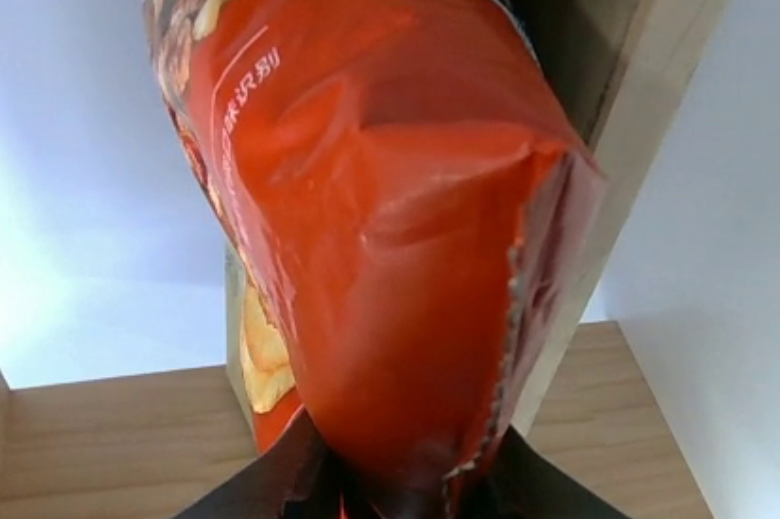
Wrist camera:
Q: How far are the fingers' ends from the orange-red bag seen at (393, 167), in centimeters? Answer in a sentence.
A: The gap is 8.5 cm.
